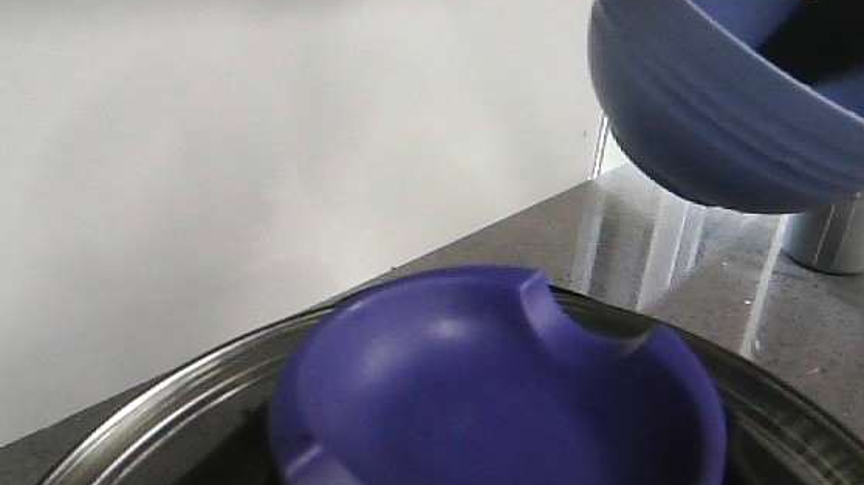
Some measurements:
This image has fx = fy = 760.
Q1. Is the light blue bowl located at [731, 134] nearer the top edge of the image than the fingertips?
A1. Yes.

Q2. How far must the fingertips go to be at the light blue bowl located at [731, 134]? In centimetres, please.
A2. That's about 17.4 centimetres.

